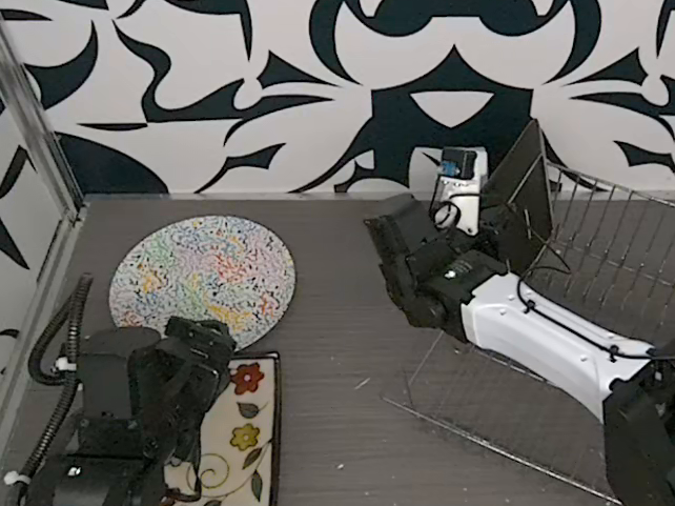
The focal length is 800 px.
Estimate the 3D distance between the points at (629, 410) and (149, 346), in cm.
37.4
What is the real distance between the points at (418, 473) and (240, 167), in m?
0.57
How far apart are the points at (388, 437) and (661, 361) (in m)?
0.43
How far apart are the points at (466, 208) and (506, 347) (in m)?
0.20
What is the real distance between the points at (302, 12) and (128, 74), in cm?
27.3
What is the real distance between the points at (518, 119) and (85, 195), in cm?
70.6
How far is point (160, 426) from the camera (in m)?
0.67
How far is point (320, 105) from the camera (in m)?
1.15
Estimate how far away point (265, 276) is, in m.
1.14
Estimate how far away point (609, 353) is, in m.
0.65
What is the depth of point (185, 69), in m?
1.12
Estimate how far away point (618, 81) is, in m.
1.15
